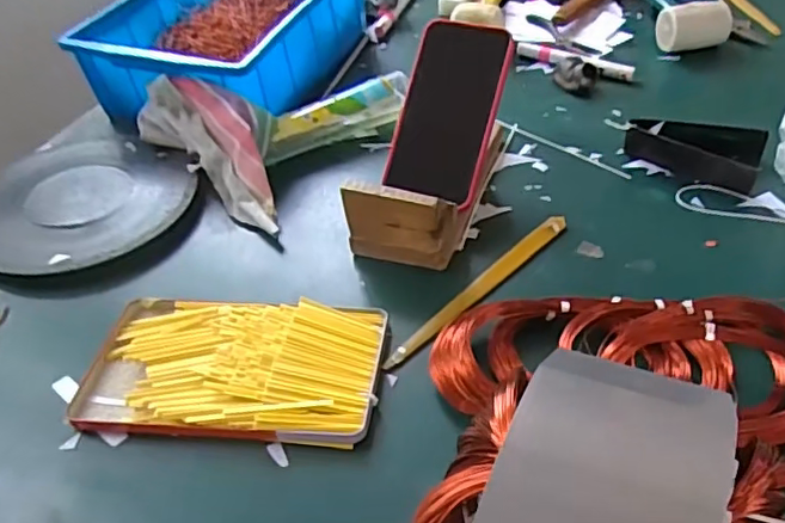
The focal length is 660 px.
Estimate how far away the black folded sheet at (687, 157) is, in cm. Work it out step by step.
Edge pixels: (625, 137), (760, 163)
Real size across the line of sight ≈ 13.2 cm
Apparent size = √((760 − 625)² + (163 − 137)²) = 137 px
Distance = focal length × real size ÷ apparent size = 660 × 13.2 ÷ 137 = 63.6 cm
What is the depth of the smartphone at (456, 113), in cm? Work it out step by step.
Edge pixels: (472, 24), (426, 195)
Real size across the line of sight ≈ 15.2 cm
Apparent size = √((472 − 426)² + (195 − 24)²) = 177 px
Distance = focal length × real size ÷ apparent size = 660 × 15.2 ÷ 177 = 56.7 cm
